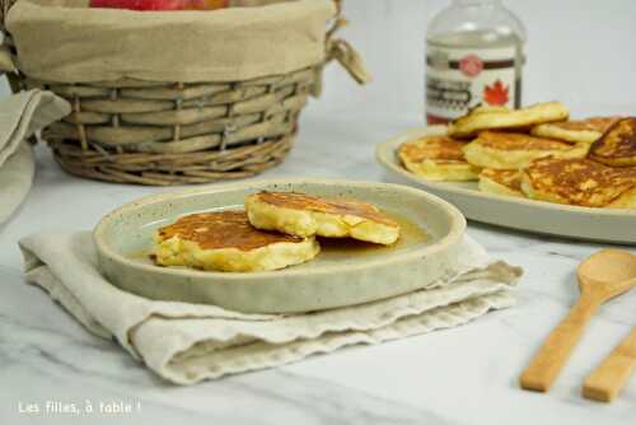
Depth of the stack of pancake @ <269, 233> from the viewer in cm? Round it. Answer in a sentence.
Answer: In camera coordinates, the stack of pancake @ <269, 233> has a depth of 79 centimetres.
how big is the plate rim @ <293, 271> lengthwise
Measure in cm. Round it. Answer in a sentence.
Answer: End to end, the plate rim @ <293, 271> spans about 20 centimetres.
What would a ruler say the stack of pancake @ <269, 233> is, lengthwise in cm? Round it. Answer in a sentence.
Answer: The estimated length of the stack of pancake @ <269, 233> is 13 centimetres.
